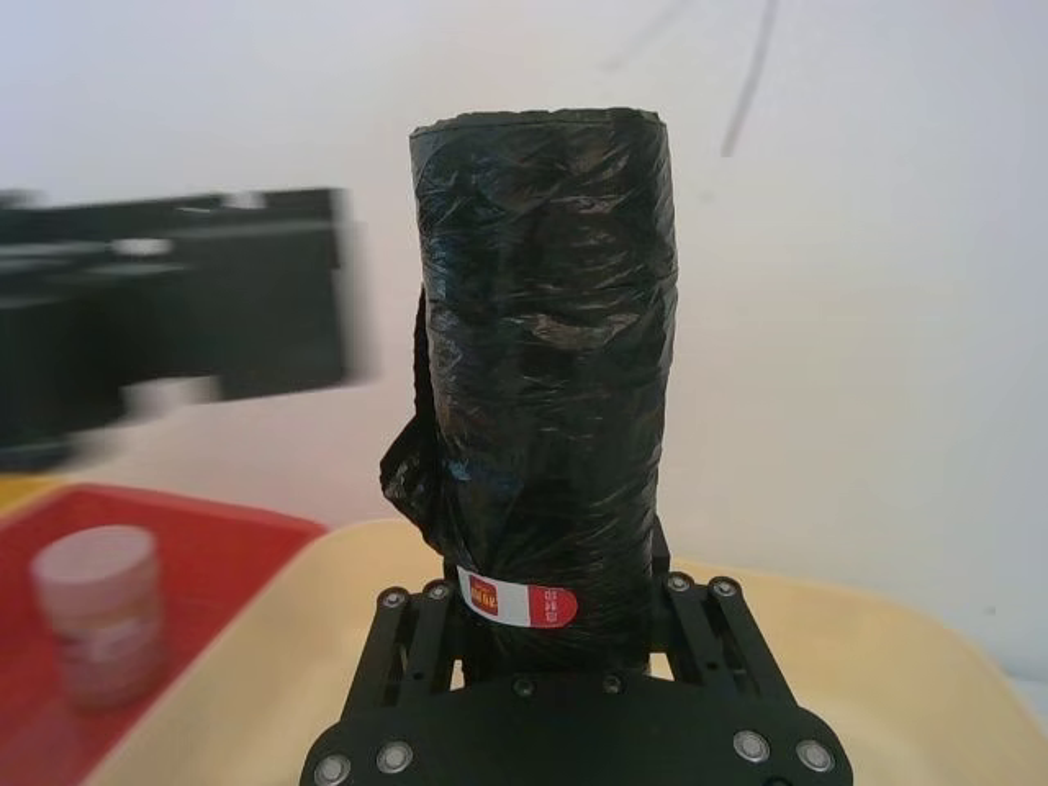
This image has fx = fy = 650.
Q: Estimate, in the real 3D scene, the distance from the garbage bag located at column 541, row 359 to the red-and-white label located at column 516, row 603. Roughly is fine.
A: 5 centimetres
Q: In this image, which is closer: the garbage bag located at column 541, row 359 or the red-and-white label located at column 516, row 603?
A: the garbage bag
